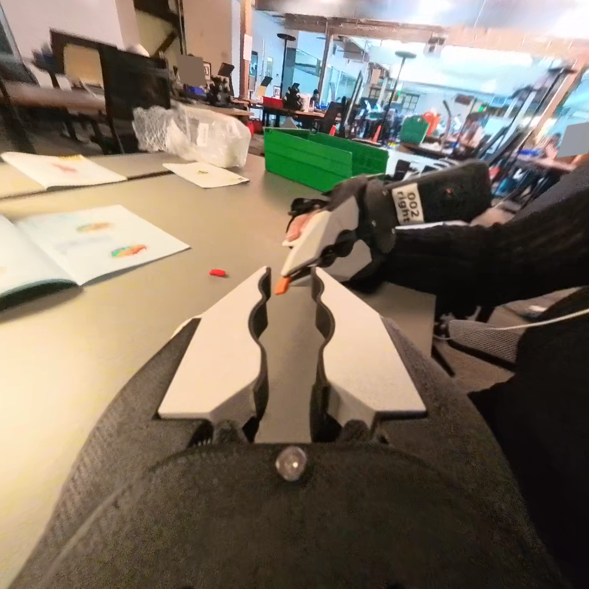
> Where along the depth axis is the point at 134,416, counting from the camera (mm)?
62 mm
> Please report the distance between the lens and the point at 133,436. Use mm.
58 mm
> Quick check: how far is the point at 133,436 from the point at 526,302 (mm)?
2429 mm
> How much distance lies between the point at 275,155 and the point at 134,416, point to point (mm)?
734 mm
> Work out how far the point at 110,91 is from the camera's viewpoint. Use mm.
1580 mm
> Compute the depth of the point at 218,527 in camera coordinates. Use mm.
42 mm
> For this image, determine the depth of the point at 526,302. Use mm.
1781 mm
> Is the point at 391,163 farther from the camera than the point at 275,155, or is it the other way around?
the point at 391,163
